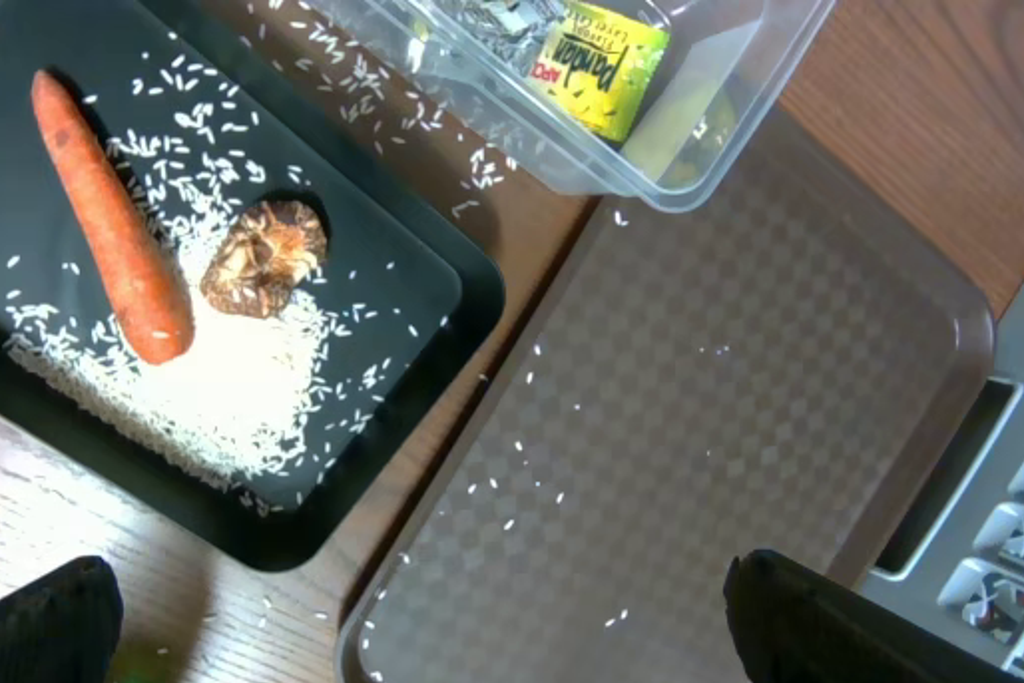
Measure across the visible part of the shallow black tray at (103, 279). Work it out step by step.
Real size ≈ 19.6 cm
Edges: (17, 422), (244, 48)
Size in pixels = √((244 − 17)² + (422 − 48)²) = 437 px
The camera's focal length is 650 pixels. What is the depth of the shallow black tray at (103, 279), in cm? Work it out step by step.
Distance from the camera = focal length × real size ÷ size in pixels = 650 × 19.6 ÷ 437 = 29.2 cm
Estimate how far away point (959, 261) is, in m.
0.419
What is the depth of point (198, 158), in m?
0.305
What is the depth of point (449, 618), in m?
0.376
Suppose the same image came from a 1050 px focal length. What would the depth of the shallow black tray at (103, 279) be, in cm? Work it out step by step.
Distance from the camera = focal length × real size ÷ size in pixels = 1050 × 19.6 ÷ 437 = 47.1 cm
